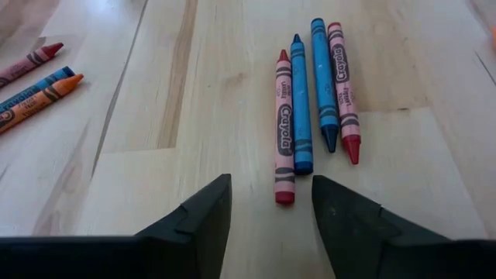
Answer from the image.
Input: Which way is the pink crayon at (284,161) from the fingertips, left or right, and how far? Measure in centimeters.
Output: Right by 0.5 centimeters.
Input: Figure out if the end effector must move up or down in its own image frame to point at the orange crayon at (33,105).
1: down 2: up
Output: 2
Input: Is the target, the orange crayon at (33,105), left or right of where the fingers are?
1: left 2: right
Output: 1
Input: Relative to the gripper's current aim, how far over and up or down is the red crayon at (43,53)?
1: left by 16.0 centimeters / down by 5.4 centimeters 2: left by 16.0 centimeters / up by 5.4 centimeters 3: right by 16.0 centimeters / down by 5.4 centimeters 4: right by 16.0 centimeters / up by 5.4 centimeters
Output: 2
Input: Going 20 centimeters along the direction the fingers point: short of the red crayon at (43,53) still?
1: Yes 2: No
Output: 2
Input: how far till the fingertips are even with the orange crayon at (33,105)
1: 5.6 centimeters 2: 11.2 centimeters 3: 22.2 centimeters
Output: 1
